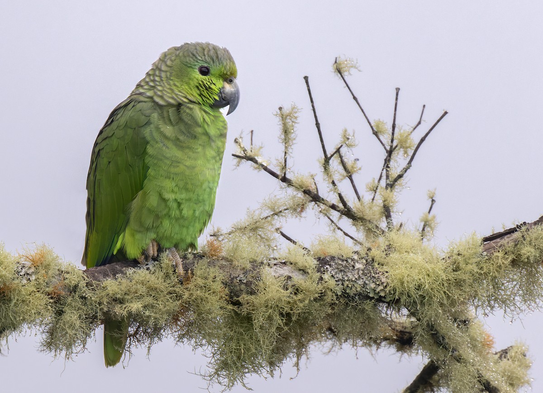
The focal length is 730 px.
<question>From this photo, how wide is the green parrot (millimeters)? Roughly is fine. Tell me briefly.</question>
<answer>Maybe 118 millimeters.</answer>
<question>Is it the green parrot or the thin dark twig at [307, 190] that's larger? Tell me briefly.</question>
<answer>The green parrot.</answer>
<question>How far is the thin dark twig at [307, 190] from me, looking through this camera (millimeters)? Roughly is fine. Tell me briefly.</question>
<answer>Approximately 727 millimeters.</answer>
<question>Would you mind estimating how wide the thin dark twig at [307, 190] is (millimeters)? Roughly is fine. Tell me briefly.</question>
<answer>roughly 6 millimeters</answer>
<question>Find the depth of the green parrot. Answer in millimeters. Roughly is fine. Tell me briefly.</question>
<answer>Estimated at 659 millimeters.</answer>
